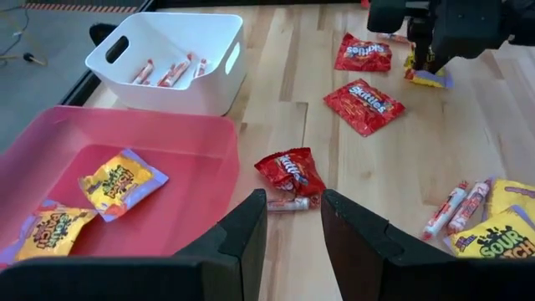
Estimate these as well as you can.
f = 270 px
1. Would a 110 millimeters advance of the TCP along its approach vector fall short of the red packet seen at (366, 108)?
Yes
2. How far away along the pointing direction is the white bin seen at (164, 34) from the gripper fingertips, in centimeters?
Approximately 38.9 centimeters
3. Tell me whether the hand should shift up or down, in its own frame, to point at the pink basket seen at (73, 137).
Down
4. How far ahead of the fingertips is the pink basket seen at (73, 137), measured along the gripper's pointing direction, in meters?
Approximately 0.254 meters
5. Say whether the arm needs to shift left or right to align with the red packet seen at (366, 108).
Right
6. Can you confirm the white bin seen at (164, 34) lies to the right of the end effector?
No
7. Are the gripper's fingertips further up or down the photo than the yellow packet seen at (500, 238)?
Up
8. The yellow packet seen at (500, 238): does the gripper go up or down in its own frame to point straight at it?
Down
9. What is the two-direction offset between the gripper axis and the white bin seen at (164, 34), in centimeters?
18.7 centimeters left, 8.8 centimeters up
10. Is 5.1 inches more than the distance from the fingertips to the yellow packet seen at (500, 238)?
No
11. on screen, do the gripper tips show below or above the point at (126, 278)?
Above
